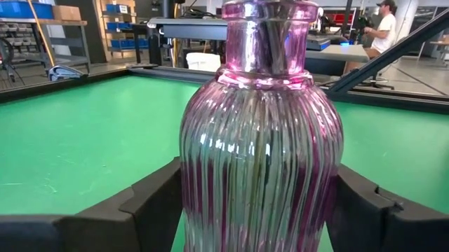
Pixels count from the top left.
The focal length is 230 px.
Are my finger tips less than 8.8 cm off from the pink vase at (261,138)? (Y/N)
Y.

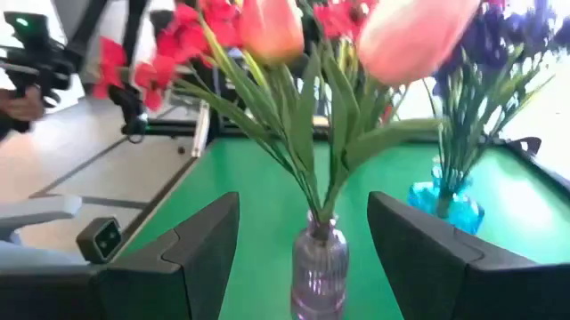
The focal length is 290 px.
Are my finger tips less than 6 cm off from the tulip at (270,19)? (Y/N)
N.

